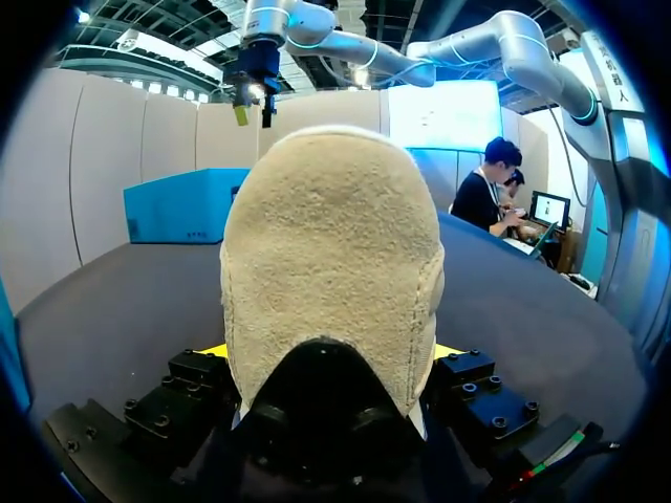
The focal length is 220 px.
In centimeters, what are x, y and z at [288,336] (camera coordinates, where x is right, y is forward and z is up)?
(-1.1, 5.3, -2.0)

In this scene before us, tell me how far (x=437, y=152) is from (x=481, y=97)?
791mm

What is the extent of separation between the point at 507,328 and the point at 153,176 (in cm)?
241.0

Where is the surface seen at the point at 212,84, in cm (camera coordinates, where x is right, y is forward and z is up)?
(-267.7, 323.1, 382.8)

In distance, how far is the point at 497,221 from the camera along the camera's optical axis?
3.572 feet

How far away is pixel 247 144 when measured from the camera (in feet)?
7.84

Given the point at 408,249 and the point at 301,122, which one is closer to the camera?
the point at 408,249

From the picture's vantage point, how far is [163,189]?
0.33 m

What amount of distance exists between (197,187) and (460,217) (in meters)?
1.29

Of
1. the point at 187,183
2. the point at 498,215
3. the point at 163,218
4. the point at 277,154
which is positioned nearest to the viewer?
the point at 277,154

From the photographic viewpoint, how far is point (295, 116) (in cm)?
219.6

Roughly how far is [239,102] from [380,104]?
2.17m

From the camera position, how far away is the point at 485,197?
1.03 meters

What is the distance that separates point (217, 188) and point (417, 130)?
1.86m

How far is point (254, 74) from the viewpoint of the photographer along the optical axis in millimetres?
289

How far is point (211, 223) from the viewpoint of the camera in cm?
36.1

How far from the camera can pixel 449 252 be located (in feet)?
1.14

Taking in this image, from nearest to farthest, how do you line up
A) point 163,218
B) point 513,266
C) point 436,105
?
point 513,266 → point 163,218 → point 436,105

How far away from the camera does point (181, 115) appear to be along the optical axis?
154.5 centimetres

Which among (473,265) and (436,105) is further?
(436,105)

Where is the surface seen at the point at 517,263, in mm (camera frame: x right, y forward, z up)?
(329, 295, -12)

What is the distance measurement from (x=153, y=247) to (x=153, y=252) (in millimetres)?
37

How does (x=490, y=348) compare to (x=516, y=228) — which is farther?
(x=516, y=228)
